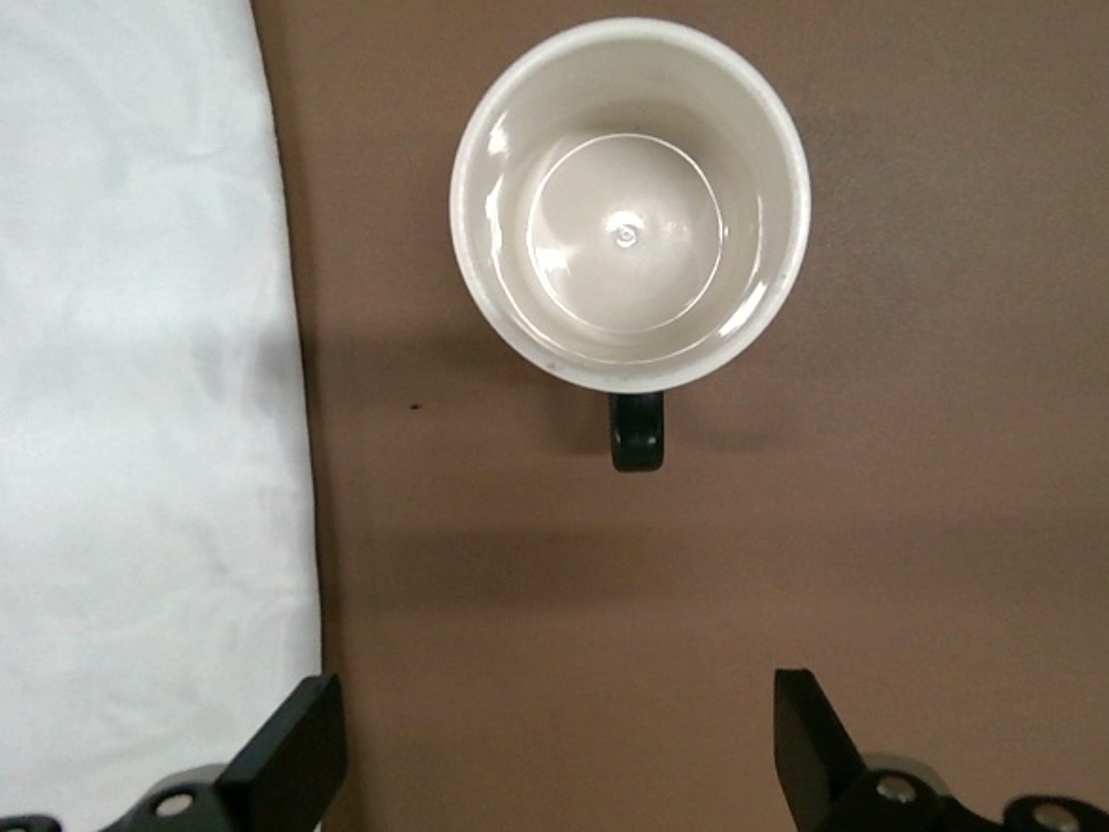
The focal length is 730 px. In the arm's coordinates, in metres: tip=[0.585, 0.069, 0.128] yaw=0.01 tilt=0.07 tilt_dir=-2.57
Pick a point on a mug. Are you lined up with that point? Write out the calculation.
Mug: pixel (630, 199)
Spot straight below the gripper: (596, 520)
Error right in the picture ≈ 0.014 m
Error up in the picture ≈ 0.122 m
Picture right, in the arm's axes = (cos(yaw), sin(yaw)) = (cos(0.01), sin(0.01)) = (1.000, 0.010)
Picture up, in the arm's axes = (-sin(yaw), cos(yaw)) = (-0.010, 1.000)
Move = error right × picture right + error up × picture up = 0.014 × (1.000, 0.010) + 0.122 × (-0.010, 1.000) = (0.013, 0.122) m
Target = tip + move = (0.585, 0.069) + (0.013, 0.122) = (0.598, 0.191) m
Distance to move = √(0.013² + 0.122²) = 0.123 m
Lined up (within 0.02 m)? 0.123 ≥ 0.02, so no
